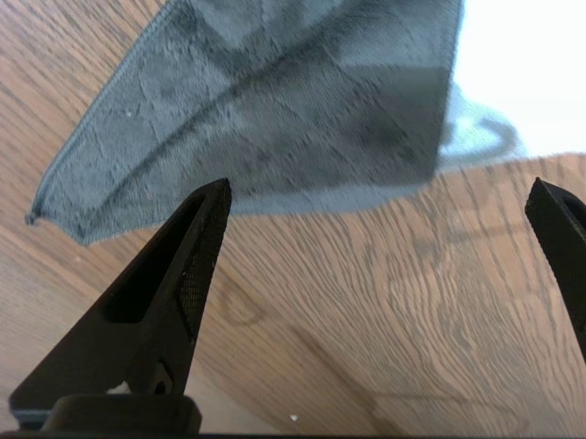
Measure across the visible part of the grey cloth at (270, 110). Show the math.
Actual size ≈ 15.8 cm
Opposite edges: (88, 110), (443, 110)
Size in the image = 443 - 88 = 355 px
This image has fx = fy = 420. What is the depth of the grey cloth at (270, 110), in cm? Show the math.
Distance = focal length × actual size / size in the image = 420 × 15.8 / 355 = 18.7 cm
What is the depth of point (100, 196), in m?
0.217
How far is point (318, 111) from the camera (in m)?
0.180
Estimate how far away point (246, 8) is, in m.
0.159
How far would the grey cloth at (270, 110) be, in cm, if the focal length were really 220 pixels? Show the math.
Distance = focal length × actual size / size in the image = 220 × 15.8 / 355 = 9.8 cm
